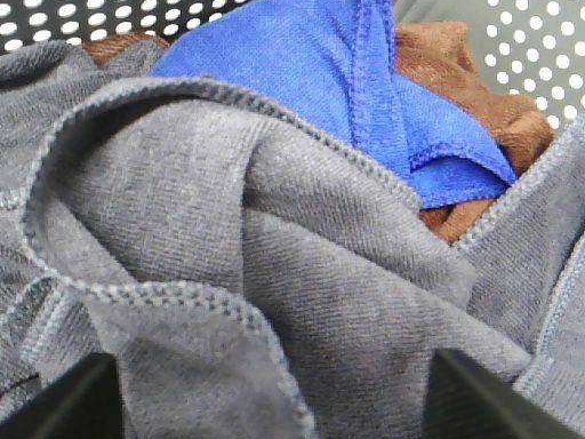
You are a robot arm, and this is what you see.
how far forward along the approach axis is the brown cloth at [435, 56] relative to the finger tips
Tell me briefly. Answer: Close to 155 millimeters.
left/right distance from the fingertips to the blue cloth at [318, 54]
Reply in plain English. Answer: Roughly 18 millimeters to the right for the blue cloth at [318, 54].
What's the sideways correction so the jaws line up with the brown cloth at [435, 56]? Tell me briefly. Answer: 73 millimeters to the right or so.
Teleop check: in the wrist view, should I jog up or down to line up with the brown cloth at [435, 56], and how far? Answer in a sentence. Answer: Shift 61 millimeters up to line up.
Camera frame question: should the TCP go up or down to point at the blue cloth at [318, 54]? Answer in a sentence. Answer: That's a move up.
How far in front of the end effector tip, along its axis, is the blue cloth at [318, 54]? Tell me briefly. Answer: Approx. 113 millimeters.
